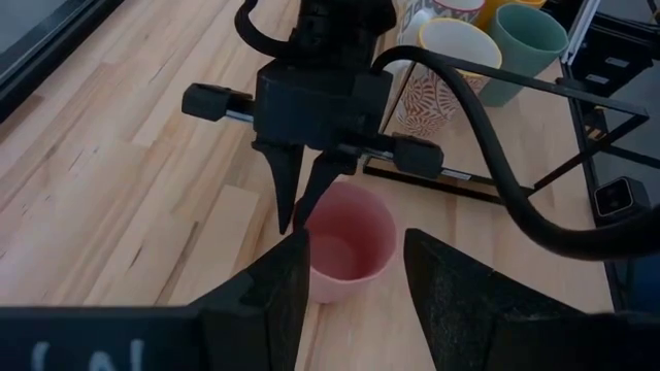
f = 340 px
Q: What's the camera's distance to pixel (28, 62), in m? Reply in plain English.
A: The estimated depth of pixel (28, 62) from the camera is 0.388 meters.
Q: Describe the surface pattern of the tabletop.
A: It has a wood grain made up of strips in lighter and darker tan shades.
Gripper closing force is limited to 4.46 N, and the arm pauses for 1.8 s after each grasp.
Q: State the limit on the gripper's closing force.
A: The gripper's closing force is limited to 4.46 N.
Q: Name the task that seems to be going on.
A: Picking up or moving a cup
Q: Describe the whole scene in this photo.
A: A black robot gripper with pointed fingers reaches down to a pink cup on a light wooden tabletop, while another pair of black jaws frames the view from below. Behind it, several patterned and plain cups stand by a thin black metal frame. A thick black cable curves across the right side.
